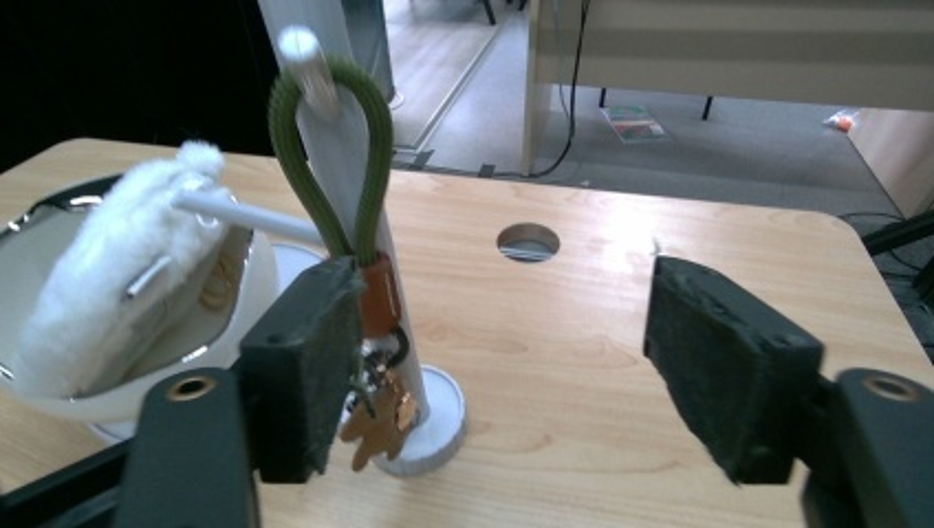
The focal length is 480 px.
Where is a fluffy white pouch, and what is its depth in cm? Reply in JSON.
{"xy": [104, 287], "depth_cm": 17.5}
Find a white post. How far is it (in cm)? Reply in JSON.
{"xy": [335, 199], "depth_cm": 14.4}
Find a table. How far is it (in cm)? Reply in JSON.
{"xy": [527, 240], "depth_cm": 39.9}
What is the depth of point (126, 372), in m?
0.214
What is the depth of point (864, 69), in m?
1.195
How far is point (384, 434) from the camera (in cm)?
20.3
